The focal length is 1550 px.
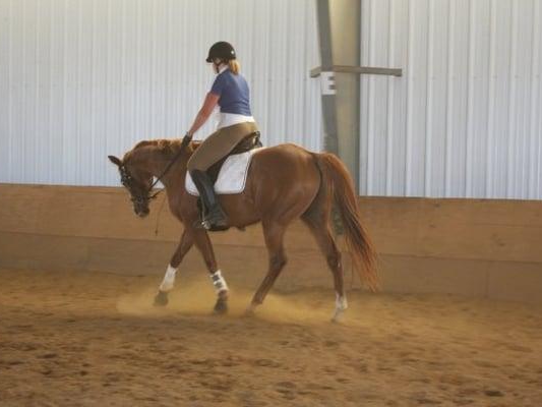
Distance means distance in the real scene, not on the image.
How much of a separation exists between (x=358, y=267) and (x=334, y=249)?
0.27 metres

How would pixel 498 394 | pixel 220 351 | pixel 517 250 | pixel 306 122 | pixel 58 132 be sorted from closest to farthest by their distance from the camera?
pixel 498 394 → pixel 220 351 → pixel 517 250 → pixel 306 122 → pixel 58 132

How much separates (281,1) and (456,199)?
4427 millimetres

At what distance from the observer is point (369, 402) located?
8552 mm

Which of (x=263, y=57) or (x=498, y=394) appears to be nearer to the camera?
(x=498, y=394)

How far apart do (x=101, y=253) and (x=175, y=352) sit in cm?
958

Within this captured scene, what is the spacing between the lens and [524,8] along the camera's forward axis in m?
17.1

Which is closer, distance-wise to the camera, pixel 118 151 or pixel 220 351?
pixel 220 351

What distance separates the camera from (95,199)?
20544 millimetres

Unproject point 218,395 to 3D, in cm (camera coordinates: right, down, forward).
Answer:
(-30, 108, 869)

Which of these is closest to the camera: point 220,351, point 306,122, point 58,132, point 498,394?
point 498,394

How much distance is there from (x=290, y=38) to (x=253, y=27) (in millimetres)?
721

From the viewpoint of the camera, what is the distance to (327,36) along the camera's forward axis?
57.4 ft

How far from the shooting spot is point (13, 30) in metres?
23.9

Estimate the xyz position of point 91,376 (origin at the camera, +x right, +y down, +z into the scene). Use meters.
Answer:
(-1.09, 1.05, 9.38)

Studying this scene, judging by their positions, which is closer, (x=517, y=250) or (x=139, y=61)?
(x=517, y=250)

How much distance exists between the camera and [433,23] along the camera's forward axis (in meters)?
18.0

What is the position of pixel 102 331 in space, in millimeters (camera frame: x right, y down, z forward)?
(-1356, 1025, 12419)

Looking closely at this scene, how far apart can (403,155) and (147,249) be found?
3682 mm

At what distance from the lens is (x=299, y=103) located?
1964 centimetres

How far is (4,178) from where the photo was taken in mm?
24138

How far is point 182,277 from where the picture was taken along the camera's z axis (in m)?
19.3

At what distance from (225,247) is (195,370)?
902 centimetres
